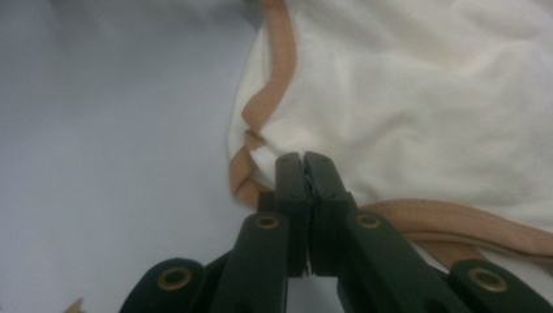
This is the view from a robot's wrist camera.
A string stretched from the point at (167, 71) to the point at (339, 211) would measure 132 millimeters.
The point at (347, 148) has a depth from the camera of 128 millimeters.
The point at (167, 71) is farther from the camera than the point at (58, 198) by 25 millimeters.
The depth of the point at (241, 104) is 137 millimeters.
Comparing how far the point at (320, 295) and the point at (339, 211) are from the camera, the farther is the point at (320, 295).
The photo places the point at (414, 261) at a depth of 56 millimeters.
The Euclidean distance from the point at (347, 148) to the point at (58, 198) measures 139 millimeters.
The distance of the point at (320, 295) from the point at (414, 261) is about 59 millimeters.
